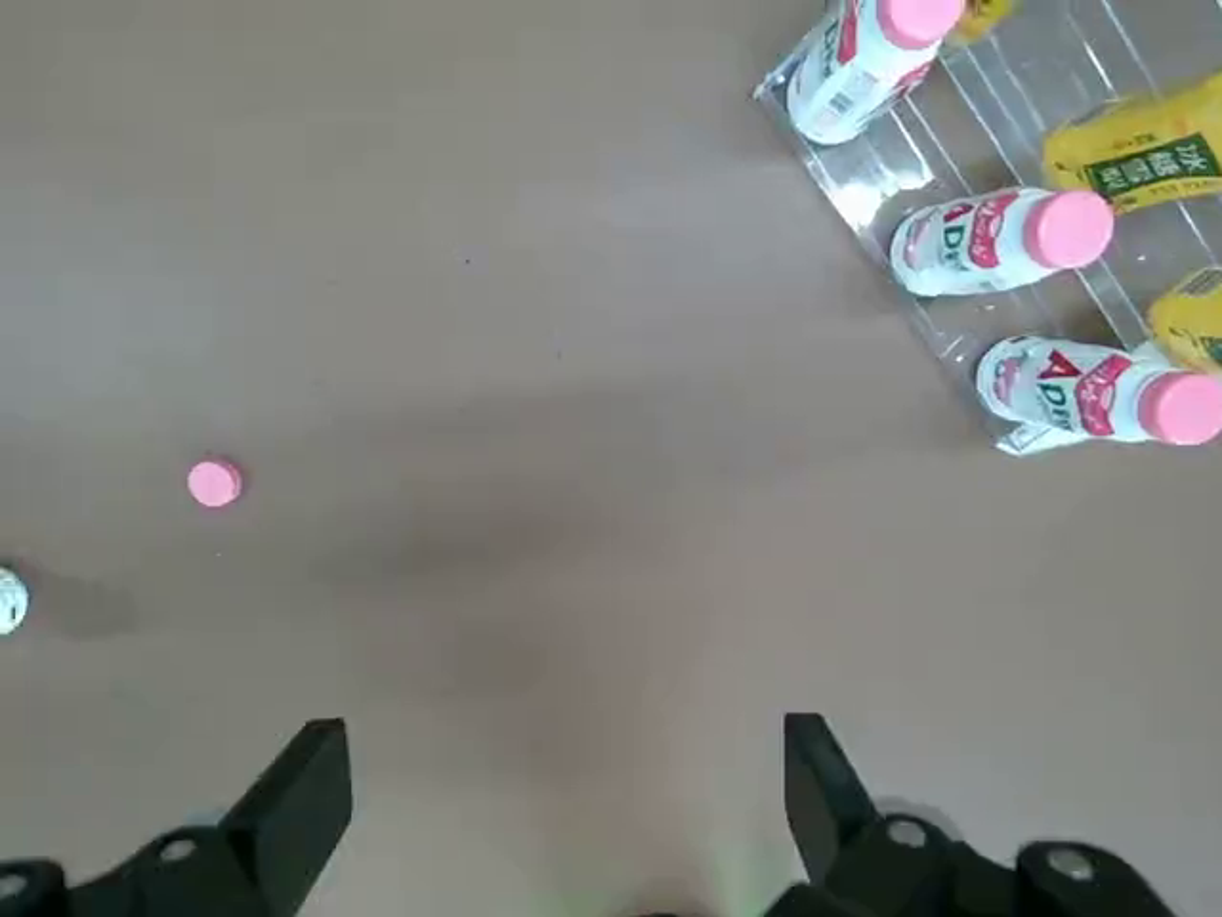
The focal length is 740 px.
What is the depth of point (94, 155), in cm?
57.1
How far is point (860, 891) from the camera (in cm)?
8.4
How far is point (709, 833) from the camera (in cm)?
68.9
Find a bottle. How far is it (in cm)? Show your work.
Location: (1083, 390)
Opposite edges: (1092, 437), (1107, 348)
Size in pixels = sqrt((1107 - 1092)^2 + (437 - 348)^2) = 90 px
True size ≈ 5.6 cm
Depth = focal length * true size / size in pixels = 740 * 5.6 / 90 = 46.0 cm
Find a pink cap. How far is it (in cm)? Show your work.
Location: (1066, 234)
Opposite edges: (1069, 191), (1069, 268)
Size in pixels = 268 - 191 = 77 px
True size ≈ 3.8 cm
Depth = focal length * true size / size in pixels = 740 * 3.8 / 77 = 36.5 cm
